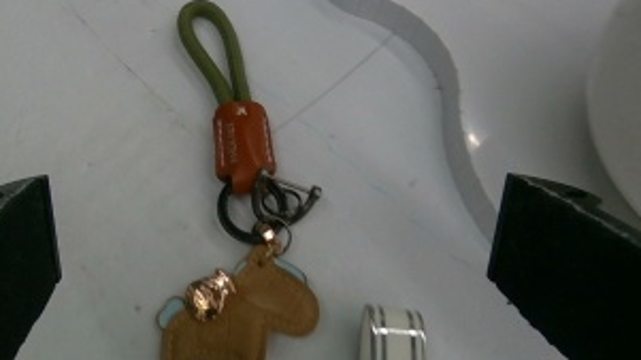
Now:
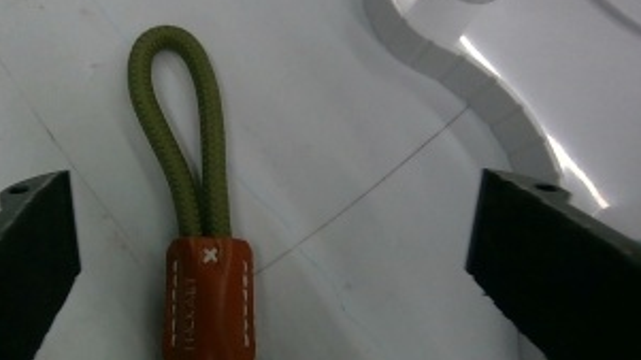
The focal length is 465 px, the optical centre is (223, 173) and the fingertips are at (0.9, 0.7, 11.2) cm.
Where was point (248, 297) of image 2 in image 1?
[267, 136]
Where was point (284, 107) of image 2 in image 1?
[277, 42]
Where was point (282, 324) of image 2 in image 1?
[291, 160]
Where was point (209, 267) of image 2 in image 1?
[242, 117]
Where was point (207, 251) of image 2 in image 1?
[239, 108]
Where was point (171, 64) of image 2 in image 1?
[203, 24]
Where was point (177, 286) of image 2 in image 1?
[222, 132]
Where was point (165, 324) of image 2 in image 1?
[216, 158]
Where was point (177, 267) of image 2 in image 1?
[221, 122]
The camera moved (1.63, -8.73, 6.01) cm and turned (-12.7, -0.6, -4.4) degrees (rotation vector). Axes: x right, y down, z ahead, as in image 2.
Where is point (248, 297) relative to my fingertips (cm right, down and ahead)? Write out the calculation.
Same point in image 1: (267, 136)
Lens distortion: small
Without the rotation = (267, 136) rotated by (12.7, 0.6, 4.4) degrees = (281, 33)
Shift in y = 33 − 297 = -264 px
Pixels from centre = 33 − 173 = -140 px
Depth = (focal length × move down − pixels from centre × move ahead) ÷ shift = (465 × (-8.73) − (-140) × 6.01) ÷ (-264) = (-4059.45 − (-841.4)) ÷ (-264) = -3218.05 ÷ (-264) = 12.2 cm
Right of the camera = (x − centre x) × depth ÷ focal length = (248 − 223) × 12.2 ÷ 465 = 0.7 cm
Down from the camera = (y − centre y) × depth ÷ focal length = (297 − 173) × 12.2 ÷ 465 = 3.3 cm
From the fingertips = (right, down, depth) − fingertips = (0.7, 3.3, 12.2) − (0.9, 0.7, 11.2) = (-0.2, 2.6, 1.0) cm
Between the fingers? no
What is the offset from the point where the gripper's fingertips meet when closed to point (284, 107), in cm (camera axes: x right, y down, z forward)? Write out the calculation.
Same point in image 1: (277, 42)
Lens distortion: small
Without the rotation = (277, 42) rotated by (12.7, 0.6, 4.4) degrees = (302, -74)
Shift in y = -74 − 107 = -181 px
Pixels from centre = -74 − 173 = -247 px
Depth = (focal length × move down − pixels from centre × move ahead) ÷ shift = (465 × (-8.73) − (-247) × 6.01) ÷ (-181) = (-4059.45 − (-1484.47)) ÷ (-181) = -2574.98 ÷ (-181) = 14.2 cm
Right of the camera = (x − centre x) × depth ÷ focal length = (284 − 223) × 14.2 ÷ 465 = 1.9 cm
Down from the camera = (y − centre y) × depth ÷ focal length = (107 − 173) × 14.2 ÷ 465 = -2.0 cm
From the fingertips = (right, down, depth) − fingertips = (1.9, -2.0, 14.2) − (0.9, 0.7, 11.2) = (1.0, -2.7, 3.0) cm
Between the fingers? no
